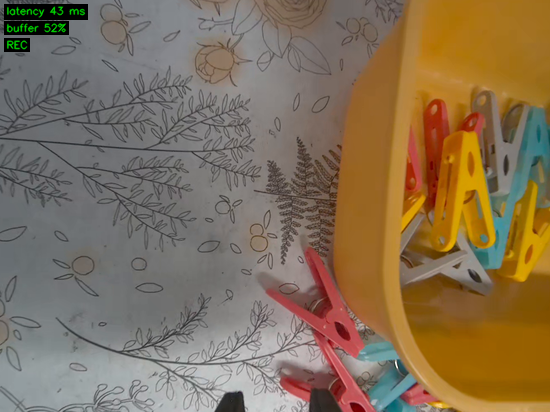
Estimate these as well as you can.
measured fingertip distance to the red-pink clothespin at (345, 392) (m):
0.065
